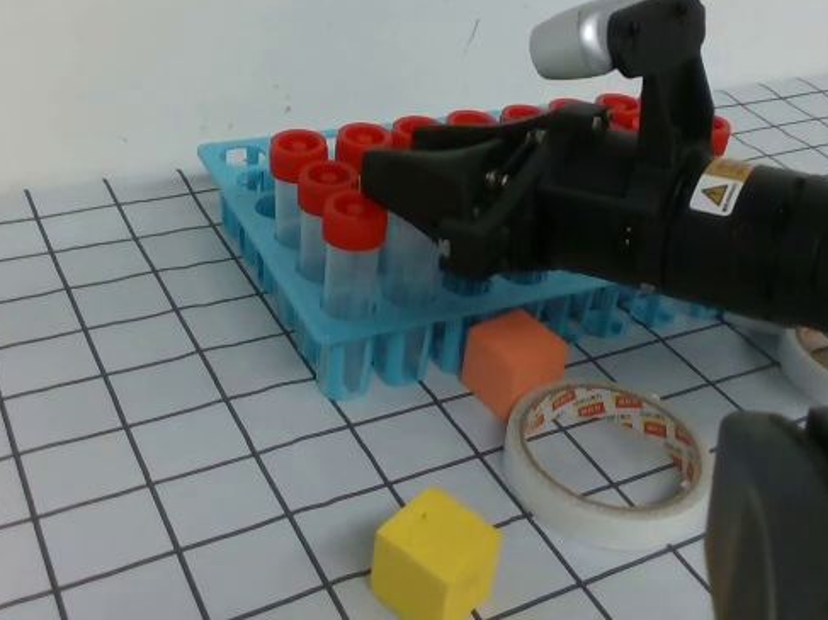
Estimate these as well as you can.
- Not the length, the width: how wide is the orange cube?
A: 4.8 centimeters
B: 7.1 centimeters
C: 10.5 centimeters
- A
